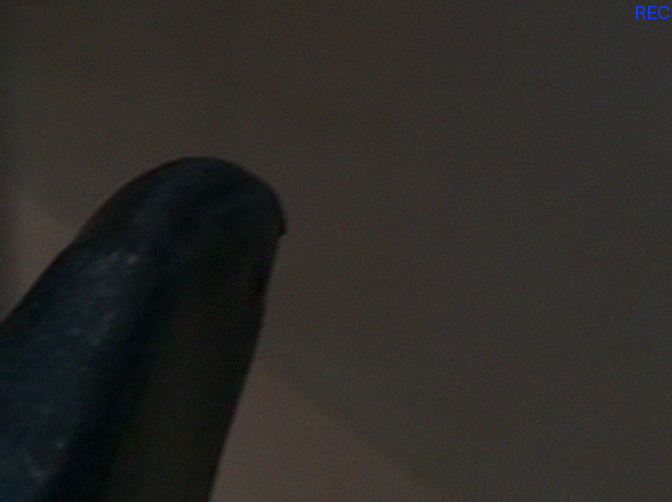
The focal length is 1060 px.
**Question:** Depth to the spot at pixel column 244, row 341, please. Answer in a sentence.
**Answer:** The distance from the camera to the spot at pixel column 244, row 341 is 100 mm.

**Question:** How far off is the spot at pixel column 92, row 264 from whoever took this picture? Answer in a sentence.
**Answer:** The spot at pixel column 92, row 264 is at a depth of 75 mm.

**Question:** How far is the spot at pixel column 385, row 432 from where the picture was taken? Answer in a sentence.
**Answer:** The distance between the lens and the spot at pixel column 385, row 432 is 489 mm.

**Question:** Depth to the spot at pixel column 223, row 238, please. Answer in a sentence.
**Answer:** The spot at pixel column 223, row 238 appears at a camera distance of 88 mm.

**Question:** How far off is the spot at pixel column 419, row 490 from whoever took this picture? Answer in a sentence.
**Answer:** The photo places the spot at pixel column 419, row 490 at a depth of 505 mm.

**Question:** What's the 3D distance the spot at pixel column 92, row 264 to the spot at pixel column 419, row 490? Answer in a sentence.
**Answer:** The estimated distance from the spot at pixel column 419, row 490 to the spot at pixel column 92, row 264 is 447 mm.

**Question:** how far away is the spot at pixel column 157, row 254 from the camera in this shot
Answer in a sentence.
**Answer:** Judging by eye, the spot at pixel column 157, row 254 is 77 mm from the camera.

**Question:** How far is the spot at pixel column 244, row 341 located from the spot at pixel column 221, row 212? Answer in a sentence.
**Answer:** The vector from the spot at pixel column 244, row 341 to the spot at pixel column 221, row 212 has a length of 16 mm.

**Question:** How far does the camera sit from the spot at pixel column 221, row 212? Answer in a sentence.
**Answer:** Relative to the camera, the spot at pixel column 221, row 212 sits at a depth of 88 mm.

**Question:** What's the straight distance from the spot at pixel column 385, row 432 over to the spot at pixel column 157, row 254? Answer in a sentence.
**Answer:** The distance from the spot at pixel column 385, row 432 to the spot at pixel column 157, row 254 is 421 mm.

